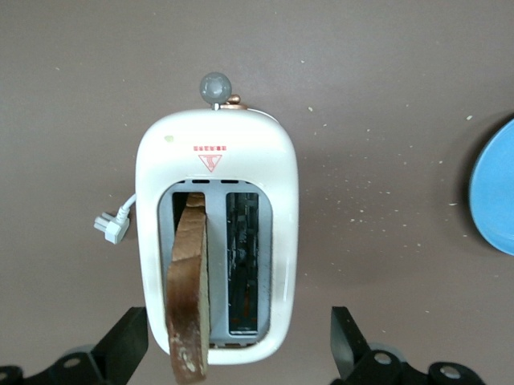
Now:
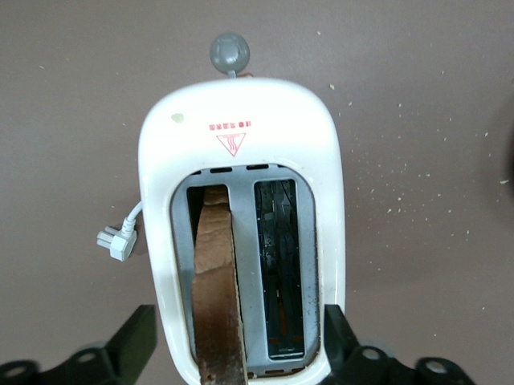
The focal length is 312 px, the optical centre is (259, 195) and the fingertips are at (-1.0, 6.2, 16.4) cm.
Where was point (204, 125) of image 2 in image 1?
[189, 146]
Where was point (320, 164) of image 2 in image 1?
[279, 184]
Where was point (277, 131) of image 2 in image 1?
[247, 155]
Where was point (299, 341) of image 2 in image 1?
[255, 322]
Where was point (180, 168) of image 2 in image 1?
[168, 177]
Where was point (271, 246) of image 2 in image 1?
[244, 243]
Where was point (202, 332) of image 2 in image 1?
[172, 304]
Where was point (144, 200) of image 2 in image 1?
[137, 199]
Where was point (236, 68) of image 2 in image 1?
[219, 101]
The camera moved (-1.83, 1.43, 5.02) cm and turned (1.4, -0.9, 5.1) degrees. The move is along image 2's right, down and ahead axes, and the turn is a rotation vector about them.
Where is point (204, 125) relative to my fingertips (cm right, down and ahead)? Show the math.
In image 1: (189, 146)
Lens distortion: small
Corrected for the turn = (189, 146) rotated by (-1.4, 0.9, -5.1) degrees = (191, 160)
Parallax in y = 160 - 125 = 35 px
Pixels from centre = 160 - 195 = -35 px
Depth = (focal length * move down - pixels from centre * move ahead) / parallax = (312 * 1.43 - (-35) * 5.02) / 35 = (446.16 - (-175.7)) / 35 = 621.86 / 35 = 17.8 cm
Right of the camera = (x - centre x) * depth / focal length = (204 - 259) * 17.8 / 312 = -3.1 cm
Down from the camera = (y - centre y) * depth / focal length = (125 - 195) * 17.8 / 312 = -4.0 cm
From the fingertips = (right, down, depth) - fingertips = (-3.1, -4.0, 17.8) - (-1.0, 6.2, 16.4) = (-2.1, -10.2, 1.4) cm
Between the fingers? no
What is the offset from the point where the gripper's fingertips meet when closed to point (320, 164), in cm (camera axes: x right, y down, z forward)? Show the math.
In image 1: (279, 184)
Lens distortion: small
Corrected for the turn = (279, 184) rotated by (-1.4, 0.9, -5.1) degrees = (283, 190)
Parallax in x = 283 - 320 = -37 px
Pixels from centre = 283 - 259 = 24 px
Depth = (focal length * move right - pixels from centre * move ahead) / parallax = (312 * (-1.83) - 24 * 5.02) / (-37) = (-570.96 - 120.48) / (-37) = -691.44 / (-37) = 18.7 cm
Right of the camera = (x - centre x) * depth / focal length = (320 - 259) * 18.7 / 312 = 3.7 cm
Down from the camera = (y - centre y) * depth / focal length = (164 - 195) * 18.7 / 312 = -1.9 cm
From the fingertips = (right, down, depth) - fingertips = (3.7, -1.9, 18.7) - (-1.0, 6.2, 16.4) = (4.7, -8.1, 2.3) cm
Between the fingers? no
